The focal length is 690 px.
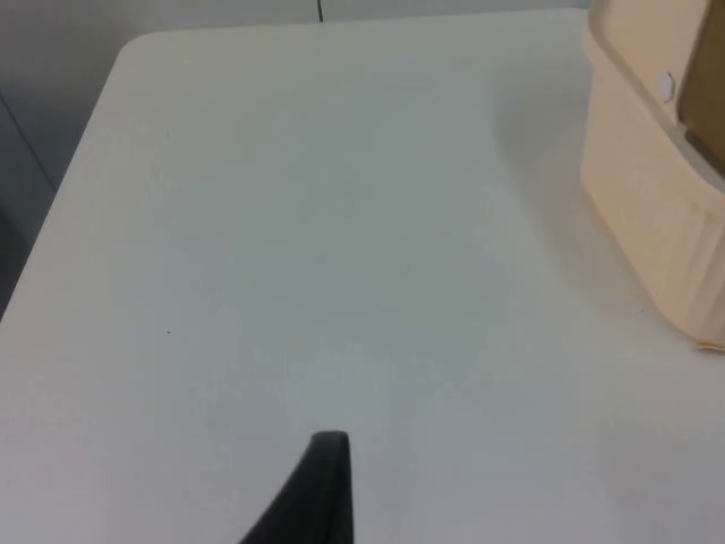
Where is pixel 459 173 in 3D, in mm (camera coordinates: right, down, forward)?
(77, -92, 579)

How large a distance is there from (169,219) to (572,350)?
33.1 cm

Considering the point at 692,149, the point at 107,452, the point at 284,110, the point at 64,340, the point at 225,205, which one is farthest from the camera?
the point at 284,110

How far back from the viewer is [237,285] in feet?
1.69

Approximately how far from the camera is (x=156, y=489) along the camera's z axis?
41.3 cm

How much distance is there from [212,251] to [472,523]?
0.28 metres

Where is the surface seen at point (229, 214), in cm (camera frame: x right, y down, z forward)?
(-11.2, -5.7, 56.7)

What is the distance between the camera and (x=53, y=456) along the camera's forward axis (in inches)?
17.00

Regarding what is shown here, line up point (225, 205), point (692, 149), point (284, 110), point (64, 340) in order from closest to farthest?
point (692, 149) → point (64, 340) → point (225, 205) → point (284, 110)

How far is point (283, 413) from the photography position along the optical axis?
0.44 m

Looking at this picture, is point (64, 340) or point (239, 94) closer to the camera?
point (64, 340)

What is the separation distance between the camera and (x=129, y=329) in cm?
49.5

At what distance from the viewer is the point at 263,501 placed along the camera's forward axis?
0.40 metres

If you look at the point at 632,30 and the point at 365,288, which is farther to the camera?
the point at 365,288

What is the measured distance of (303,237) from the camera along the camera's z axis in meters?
0.54

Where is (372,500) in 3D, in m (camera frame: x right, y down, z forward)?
(0.003, 0.124, 0.400)

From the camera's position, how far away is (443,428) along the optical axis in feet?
1.40

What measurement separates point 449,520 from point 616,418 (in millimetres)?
122

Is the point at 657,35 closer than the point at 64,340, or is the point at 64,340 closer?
the point at 657,35

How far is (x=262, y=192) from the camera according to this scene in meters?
0.58

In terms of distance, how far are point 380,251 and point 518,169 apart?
0.14 meters

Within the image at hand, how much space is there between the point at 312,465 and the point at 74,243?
19.17 inches

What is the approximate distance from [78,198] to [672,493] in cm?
49.8
